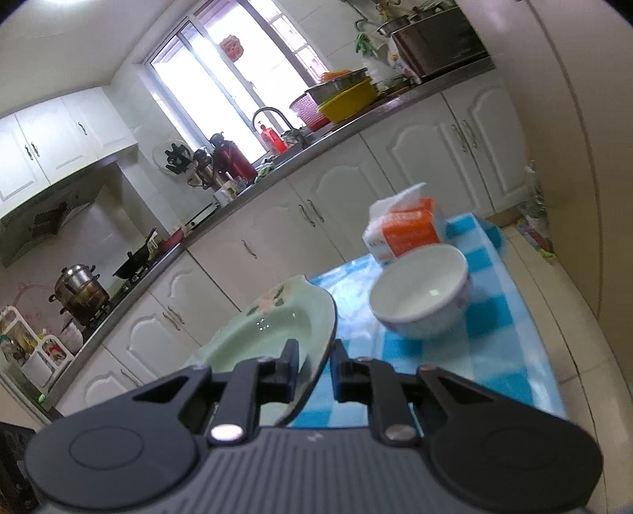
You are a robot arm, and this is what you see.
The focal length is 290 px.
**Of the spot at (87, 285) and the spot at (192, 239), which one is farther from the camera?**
spot at (192, 239)

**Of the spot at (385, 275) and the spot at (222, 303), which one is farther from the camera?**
spot at (222, 303)

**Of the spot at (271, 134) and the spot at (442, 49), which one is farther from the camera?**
spot at (271, 134)

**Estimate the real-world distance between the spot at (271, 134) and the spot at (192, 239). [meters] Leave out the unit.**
0.767

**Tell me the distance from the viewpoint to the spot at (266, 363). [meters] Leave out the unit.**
0.096

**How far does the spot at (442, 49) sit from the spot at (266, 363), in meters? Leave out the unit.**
1.387

